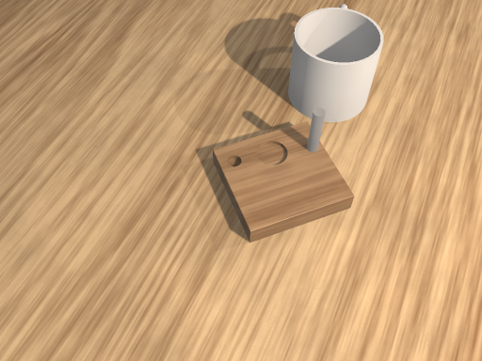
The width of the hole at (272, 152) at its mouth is 29 millimetres.
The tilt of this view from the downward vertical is 35°.
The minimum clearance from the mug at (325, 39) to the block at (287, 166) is 22 millimetres.
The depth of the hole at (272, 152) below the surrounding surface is 4 millimetres.
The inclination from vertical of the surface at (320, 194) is 90°.
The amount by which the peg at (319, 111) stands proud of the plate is 49 millimetres.
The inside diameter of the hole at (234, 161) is 13 millimetres.
